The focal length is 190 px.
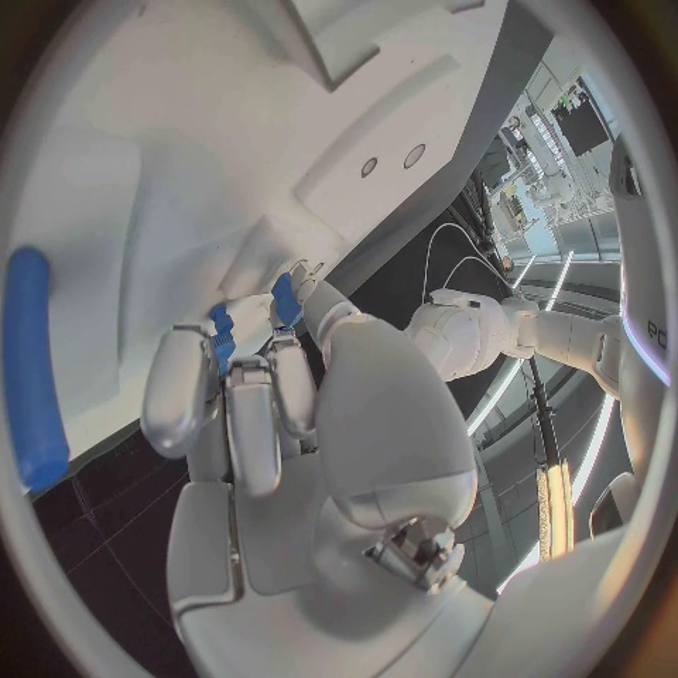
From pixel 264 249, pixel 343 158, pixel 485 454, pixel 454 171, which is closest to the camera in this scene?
pixel 343 158

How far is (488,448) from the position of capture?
2.175 meters

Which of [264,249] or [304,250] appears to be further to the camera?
[304,250]

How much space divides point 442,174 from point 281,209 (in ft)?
0.867

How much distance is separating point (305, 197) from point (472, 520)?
298.7 cm

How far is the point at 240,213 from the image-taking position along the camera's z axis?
0.074 meters

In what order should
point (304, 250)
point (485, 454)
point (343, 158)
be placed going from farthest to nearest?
point (485, 454)
point (304, 250)
point (343, 158)

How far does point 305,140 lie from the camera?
0.065 meters

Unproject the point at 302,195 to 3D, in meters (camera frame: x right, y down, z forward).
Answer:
(-0.015, -0.060, 0.088)

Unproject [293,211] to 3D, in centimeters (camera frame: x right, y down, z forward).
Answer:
(-2.3, -5.8, 9.8)

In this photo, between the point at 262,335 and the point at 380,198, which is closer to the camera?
the point at 380,198

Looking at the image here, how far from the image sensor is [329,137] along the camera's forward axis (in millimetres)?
71

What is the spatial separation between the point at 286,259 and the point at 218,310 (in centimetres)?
5.7

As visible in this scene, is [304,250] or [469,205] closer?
[304,250]

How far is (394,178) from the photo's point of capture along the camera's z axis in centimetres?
12.6

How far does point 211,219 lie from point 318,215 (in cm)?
6.4

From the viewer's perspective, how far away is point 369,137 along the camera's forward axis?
7.4 cm

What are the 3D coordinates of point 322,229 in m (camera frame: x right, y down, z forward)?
(-0.007, -0.067, 0.136)

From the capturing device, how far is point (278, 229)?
0.324 ft

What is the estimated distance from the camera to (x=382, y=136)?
77 mm

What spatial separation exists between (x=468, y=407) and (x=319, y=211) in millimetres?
1463

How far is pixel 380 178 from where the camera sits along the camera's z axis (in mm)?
114
